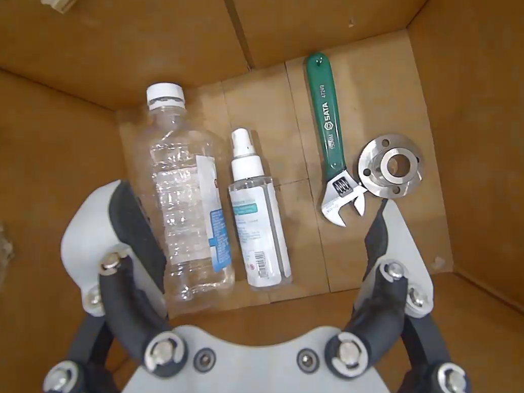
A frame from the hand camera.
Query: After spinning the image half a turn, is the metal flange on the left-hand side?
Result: yes
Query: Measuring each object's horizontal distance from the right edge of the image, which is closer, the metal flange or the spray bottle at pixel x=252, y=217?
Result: the metal flange
